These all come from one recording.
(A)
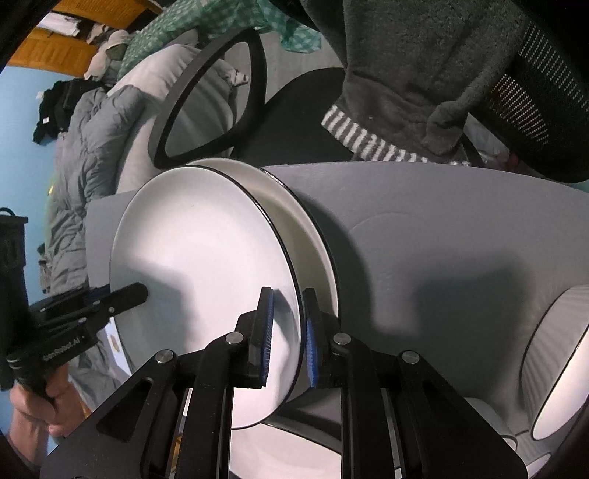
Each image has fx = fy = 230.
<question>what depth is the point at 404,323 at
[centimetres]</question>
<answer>It's roughly 11.4 cm from the lens.</answer>
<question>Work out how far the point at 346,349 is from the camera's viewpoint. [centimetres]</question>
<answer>Estimated at 7.1 cm.</answer>
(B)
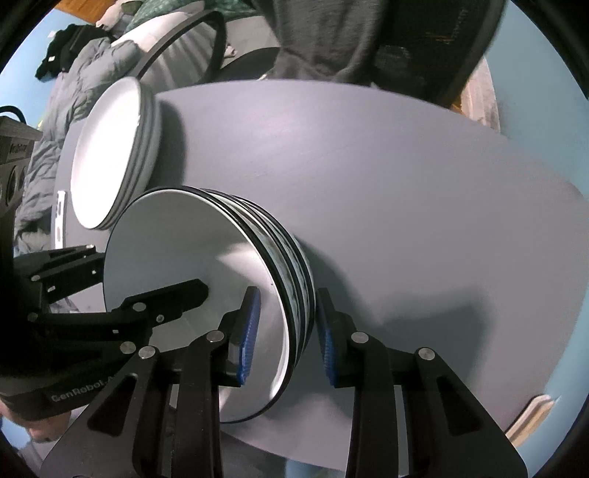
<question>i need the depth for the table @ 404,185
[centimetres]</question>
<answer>Looks like 13.2 cm.</answer>
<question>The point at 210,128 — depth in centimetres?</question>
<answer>17.2 cm from the camera.</answer>
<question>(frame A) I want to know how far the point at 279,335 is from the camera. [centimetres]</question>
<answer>I'd estimate 12.0 cm.</answer>
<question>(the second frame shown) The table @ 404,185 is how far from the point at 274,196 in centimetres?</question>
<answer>It's about 9.0 cm.</answer>
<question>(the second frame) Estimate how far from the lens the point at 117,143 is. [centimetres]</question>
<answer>Depth: 20.1 cm.</answer>
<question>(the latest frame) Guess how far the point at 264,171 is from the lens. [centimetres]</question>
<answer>Roughly 16.0 cm.</answer>
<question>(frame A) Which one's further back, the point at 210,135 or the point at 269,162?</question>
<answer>The point at 210,135 is the more distant one.</answer>
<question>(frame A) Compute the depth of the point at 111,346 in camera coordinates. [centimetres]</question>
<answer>Its depth is about 29.3 cm.</answer>
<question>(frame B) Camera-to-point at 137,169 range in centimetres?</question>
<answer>15.2 cm or so.</answer>
